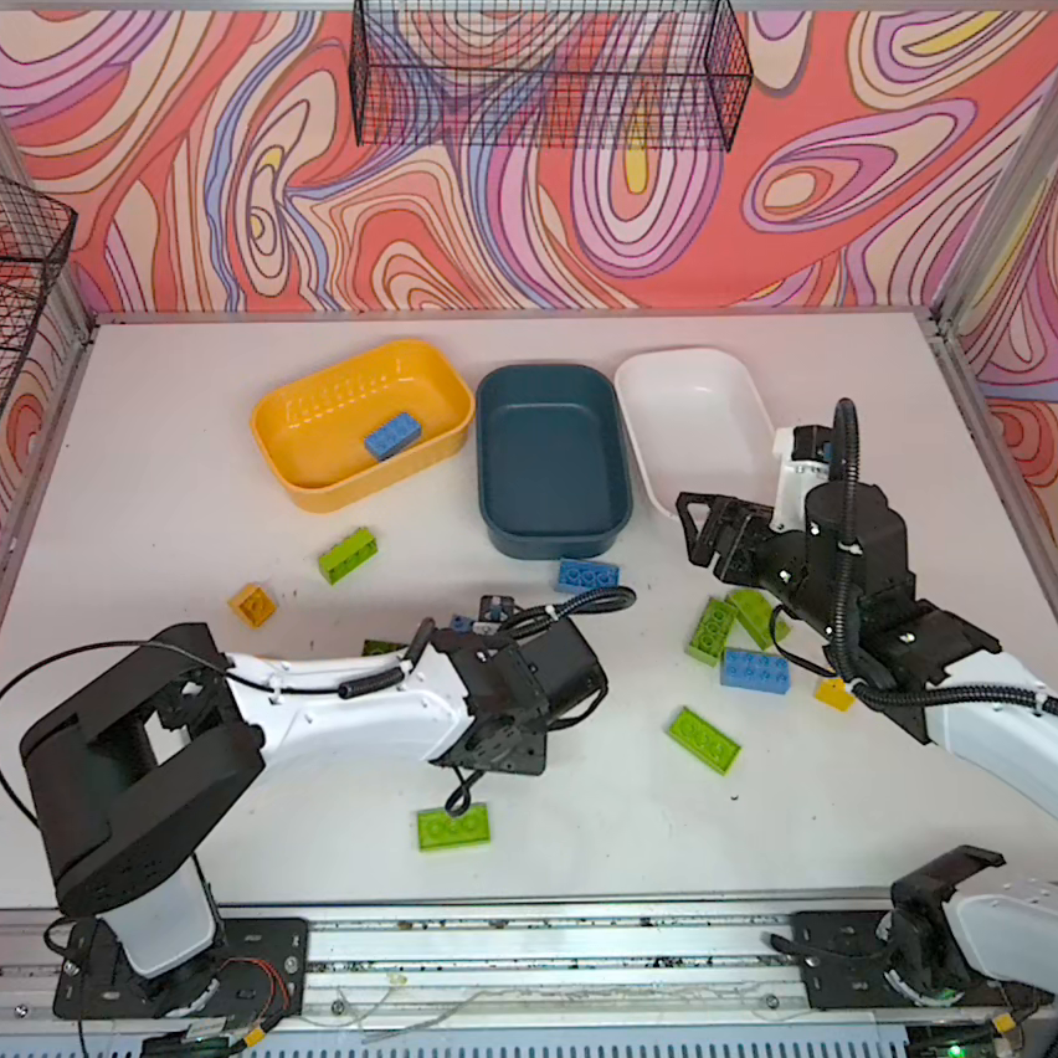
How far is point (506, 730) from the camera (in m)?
0.627
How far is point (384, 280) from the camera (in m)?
1.247
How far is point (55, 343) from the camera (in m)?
1.239
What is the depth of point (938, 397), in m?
1.176
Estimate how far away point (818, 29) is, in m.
0.994
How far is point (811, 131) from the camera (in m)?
1.090
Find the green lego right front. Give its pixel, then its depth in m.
(714, 746), 0.863 m
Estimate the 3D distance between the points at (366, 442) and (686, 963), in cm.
61.6
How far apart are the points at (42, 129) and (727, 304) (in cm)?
90.2
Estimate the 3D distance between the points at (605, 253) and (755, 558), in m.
0.574
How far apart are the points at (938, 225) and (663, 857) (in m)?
0.867
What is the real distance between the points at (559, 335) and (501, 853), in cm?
66.7
